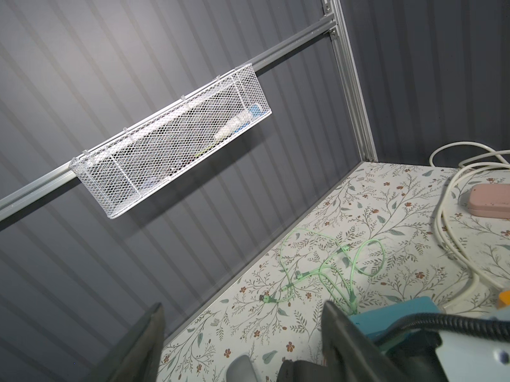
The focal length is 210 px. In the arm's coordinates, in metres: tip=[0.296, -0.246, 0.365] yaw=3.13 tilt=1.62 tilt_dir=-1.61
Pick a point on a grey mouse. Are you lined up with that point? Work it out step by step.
Grey mouse: at (242, 369)
Going straight down, the gripper lands: below the picture
Gap right in the picture ≈ -0.164 m
Gap up in the picture ≈ 0.176 m
Picture right, in the arm's axes = (cos(yaw), sin(yaw)) = (cos(3.13), sin(3.13)) = (-1.000, 0.012)
Picture up, in the arm's axes = (-sin(yaw), cos(yaw)) = (-0.012, -1.000)
Move = gap right × picture right + gap up × picture up = -0.164 × (-1.000, 0.012) + 0.176 × (-0.012, -1.000) = (0.162, -0.178) m
Target = tip + move = (0.296, -0.246) + (0.162, -0.178) = (0.458, -0.424) m
Length of the move = √(0.162² + (-0.178)²) = 0.241 m
Lined up (within 0.02 m)? 0.241 ≥ 0.02, so no
